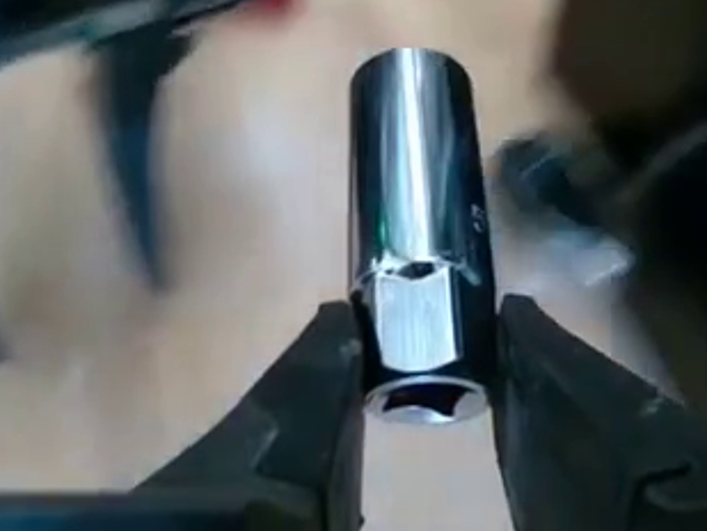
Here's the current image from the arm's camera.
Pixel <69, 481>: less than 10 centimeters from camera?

no

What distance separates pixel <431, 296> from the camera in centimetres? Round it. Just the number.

10

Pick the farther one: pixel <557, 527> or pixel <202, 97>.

pixel <202, 97>

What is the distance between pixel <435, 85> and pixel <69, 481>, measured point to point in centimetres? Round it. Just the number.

15

